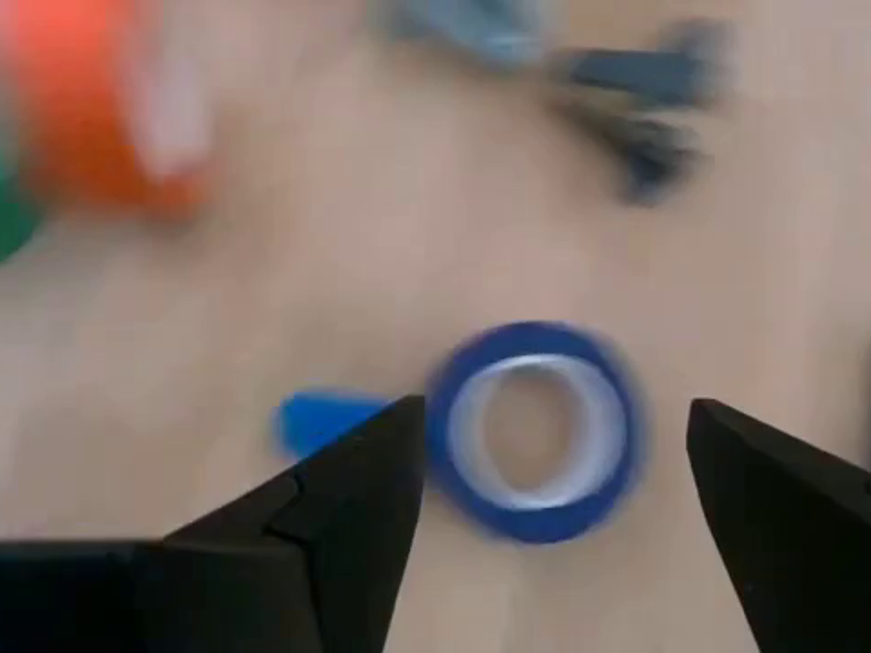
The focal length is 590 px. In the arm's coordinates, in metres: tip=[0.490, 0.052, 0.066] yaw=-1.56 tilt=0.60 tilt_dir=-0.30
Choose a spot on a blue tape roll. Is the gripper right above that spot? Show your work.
Blue tape roll: at (541, 516)
Going straight down, the gripper lands at: (496, 436)
Offset right in the picture: about 0.008 m
Offset up in the picture: about -0.021 m
Picture right, in the arm's axes = (cos(yaw), sin(yaw)) = (cos(-1.56), sin(-1.56)) = (0.011, -1.000)
Picture up, in the arm's axes = (-sin(yaw), cos(yaw)) = (1.000, 0.011)
Move = offset right * picture right + offset up * picture up = 0.008 * (0.011, -1.000) + (-0.021) * (1.000, 0.011) = (-0.021, -0.008) m
Goal = tip + move = (0.490, 0.052) + (-0.021, -0.008) = (0.469, 0.044) m
Distance to move = sqrt((-0.021)^2 + (-0.008)^2) = 0.022 m
Lined up (within 0.02 m)? 0.022 >= 0.02, so no
